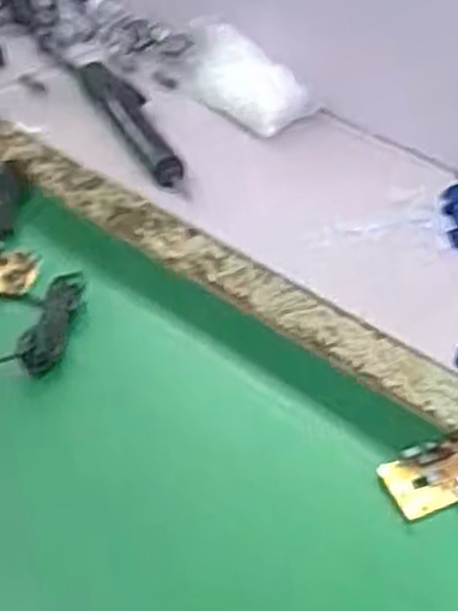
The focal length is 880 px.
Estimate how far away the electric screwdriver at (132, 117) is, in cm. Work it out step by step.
Edges: (88, 62), (182, 182)
True size across the view ≈ 15.0 cm
Apparent size = sqrt((182 - 88)^2 + (182 - 62)^2) = 152 px
Depth = focal length * true size / apparent size = 880 * 15.0 / 152 = 86.8 cm
